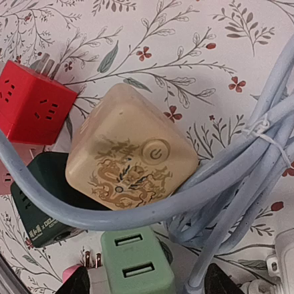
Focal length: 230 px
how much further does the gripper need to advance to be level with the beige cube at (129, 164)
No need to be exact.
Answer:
Roughly 4 cm.
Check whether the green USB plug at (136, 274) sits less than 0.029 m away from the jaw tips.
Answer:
yes
